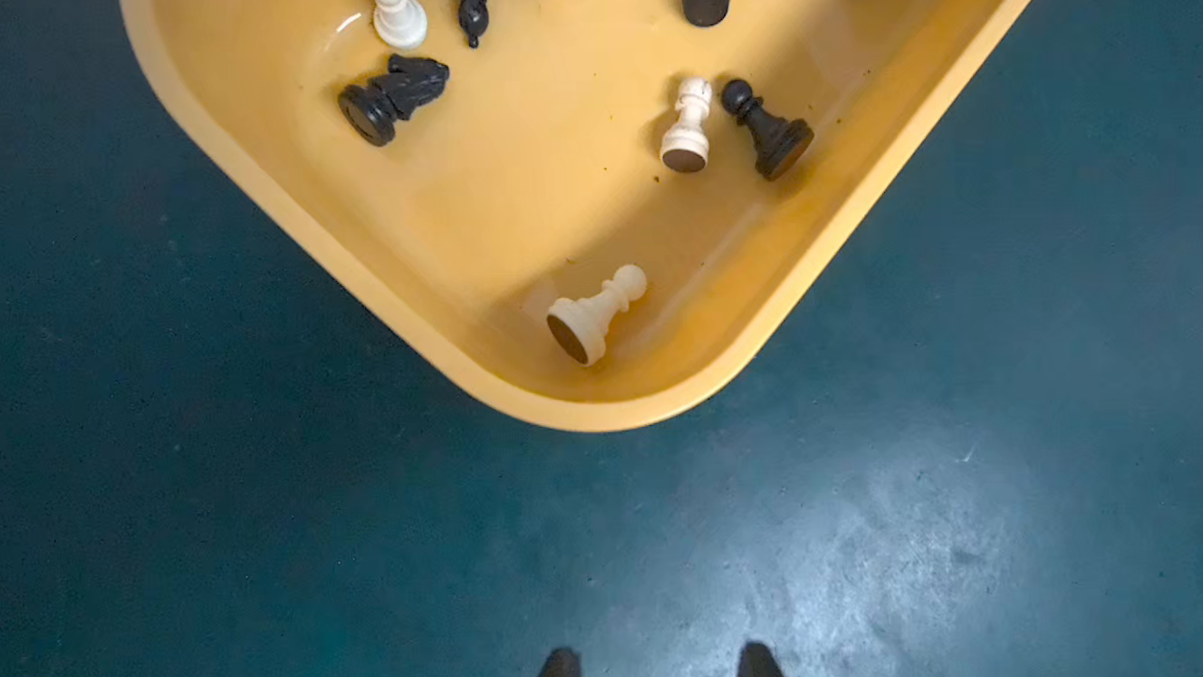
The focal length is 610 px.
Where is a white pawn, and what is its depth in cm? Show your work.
Pixel: (577, 315)
Opposite edges: (565, 349), (617, 270)
Size in the image = √((617 - 565)² + (349 - 270)²) = 95 px
Physical size ≈ 2.9 cm
Distance from the camera = focal length · physical size / size in the image = 610 · 2.9 / 95 = 18.6 cm
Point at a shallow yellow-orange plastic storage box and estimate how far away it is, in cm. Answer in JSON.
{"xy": [523, 191], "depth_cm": 19.3}
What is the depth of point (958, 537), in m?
0.21
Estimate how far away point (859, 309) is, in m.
0.21
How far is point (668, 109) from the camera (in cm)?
20.4
